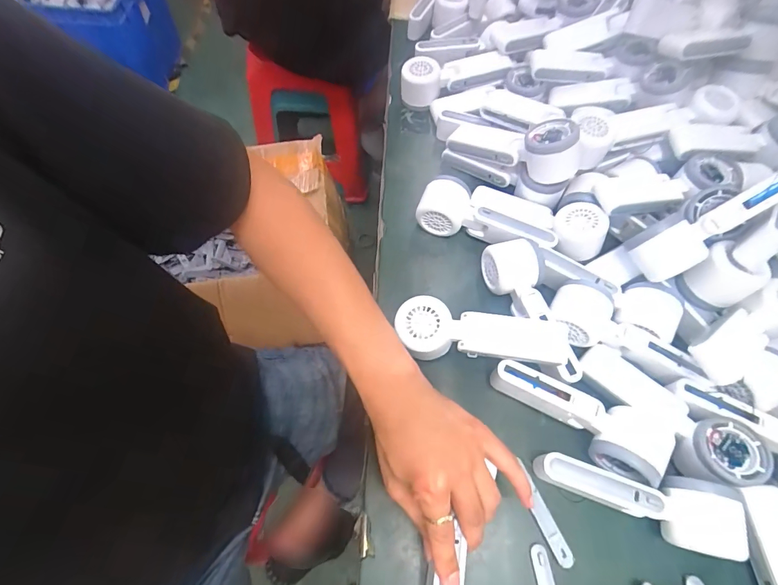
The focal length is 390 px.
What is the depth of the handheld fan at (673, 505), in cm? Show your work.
Endpoints: (533, 472), (747, 530)
Actual size: about 19.6 cm
Size in the image = sqrt((747 - 533)^2 + (530 - 472)^2) = 222 px
Distance from the camera = focal length * actual size / size in the image = 390 * 19.6 / 222 = 34.4 cm
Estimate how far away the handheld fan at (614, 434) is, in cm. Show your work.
Endpoints: (489, 382), (672, 454)
Actual size: about 19.1 cm
Size in the image = sqrt((672 - 489)^2 + (454 - 382)^2) = 197 px
Distance from the camera = focal length * actual size / size in the image = 390 * 19.1 / 197 = 37.8 cm
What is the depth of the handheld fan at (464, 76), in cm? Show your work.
Endpoints: (401, 72), (513, 65)
Actual size: about 16.2 cm
Size in the image = sqrt((513 - 401)^2 + (72 - 65)^2) = 112 px
Distance from the camera = focal length * actual size / size in the image = 390 * 16.2 / 112 = 56.4 cm
